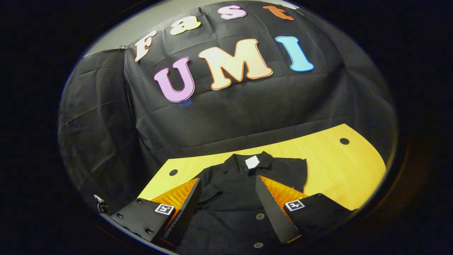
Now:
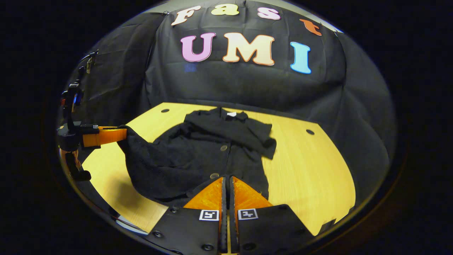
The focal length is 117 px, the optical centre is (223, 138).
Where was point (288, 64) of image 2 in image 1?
[288, 66]
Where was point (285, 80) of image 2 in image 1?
[293, 87]
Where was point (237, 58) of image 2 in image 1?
[228, 80]
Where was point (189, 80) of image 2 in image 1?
[186, 125]
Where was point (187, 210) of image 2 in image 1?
on the gripper
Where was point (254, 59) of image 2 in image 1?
[249, 74]
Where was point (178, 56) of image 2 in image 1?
[161, 99]
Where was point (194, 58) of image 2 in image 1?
[179, 96]
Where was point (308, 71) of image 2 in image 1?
[311, 65]
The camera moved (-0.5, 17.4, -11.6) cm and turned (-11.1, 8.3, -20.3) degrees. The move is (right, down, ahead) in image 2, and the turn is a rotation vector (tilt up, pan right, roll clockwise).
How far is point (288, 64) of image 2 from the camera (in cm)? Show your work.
Same point in image 1: (288, 66)
Lens distortion: too large to triangulate
Estimated depth ≈ 54.6 cm
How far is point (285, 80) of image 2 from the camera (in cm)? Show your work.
Same point in image 1: (293, 87)
Lens distortion: too large to triangulate
Estimated depth ≈ 62.8 cm
